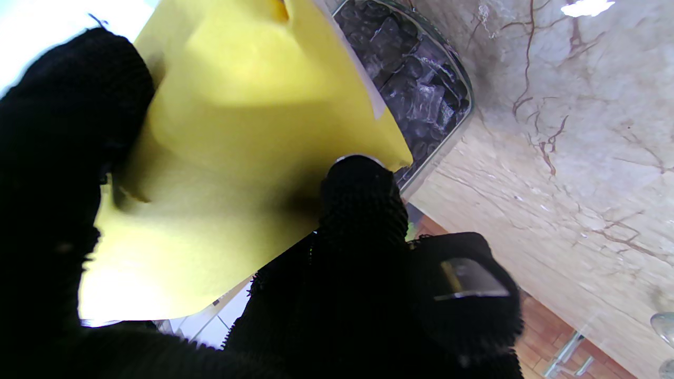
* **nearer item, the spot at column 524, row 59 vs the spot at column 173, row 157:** spot at column 173, row 157
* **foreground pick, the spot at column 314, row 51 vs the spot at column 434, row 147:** spot at column 314, row 51
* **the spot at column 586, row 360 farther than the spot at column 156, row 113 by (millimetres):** 401
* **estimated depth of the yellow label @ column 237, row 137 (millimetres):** 80
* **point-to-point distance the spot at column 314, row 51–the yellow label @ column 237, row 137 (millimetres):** 31
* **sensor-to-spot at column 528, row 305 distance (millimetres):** 521
